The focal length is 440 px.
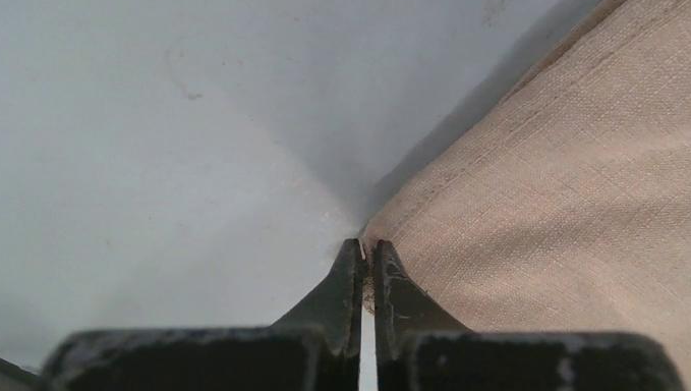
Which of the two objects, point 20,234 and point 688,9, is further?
point 20,234

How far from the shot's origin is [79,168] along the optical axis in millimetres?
149

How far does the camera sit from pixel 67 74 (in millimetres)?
133

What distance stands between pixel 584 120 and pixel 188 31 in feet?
0.396

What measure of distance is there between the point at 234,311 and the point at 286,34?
0.112 m

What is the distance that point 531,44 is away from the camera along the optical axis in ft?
0.413

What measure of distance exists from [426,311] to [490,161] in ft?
0.229

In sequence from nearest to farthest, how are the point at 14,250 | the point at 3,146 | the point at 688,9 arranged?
the point at 688,9, the point at 3,146, the point at 14,250

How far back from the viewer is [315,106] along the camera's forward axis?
13.7 centimetres

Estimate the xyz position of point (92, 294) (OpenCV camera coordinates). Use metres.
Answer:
(-0.099, 0.039, 0.178)

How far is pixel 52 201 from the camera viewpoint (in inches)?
6.12

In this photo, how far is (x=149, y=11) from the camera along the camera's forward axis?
123 millimetres

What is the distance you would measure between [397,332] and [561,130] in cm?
9.4

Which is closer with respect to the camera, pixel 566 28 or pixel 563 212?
pixel 566 28

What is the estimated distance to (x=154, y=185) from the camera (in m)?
0.152

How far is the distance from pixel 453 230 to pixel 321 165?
5.1 centimetres

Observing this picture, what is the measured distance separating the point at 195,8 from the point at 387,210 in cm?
8.4

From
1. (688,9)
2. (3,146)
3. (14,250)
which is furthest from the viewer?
(14,250)

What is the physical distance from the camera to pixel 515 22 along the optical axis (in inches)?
4.84

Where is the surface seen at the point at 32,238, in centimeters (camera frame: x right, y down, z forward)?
(-11.2, 1.5, 16.4)

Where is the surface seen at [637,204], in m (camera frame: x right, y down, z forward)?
(0.103, 0.003, 0.147)

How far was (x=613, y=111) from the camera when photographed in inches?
5.10

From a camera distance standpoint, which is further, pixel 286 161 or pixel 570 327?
pixel 570 327
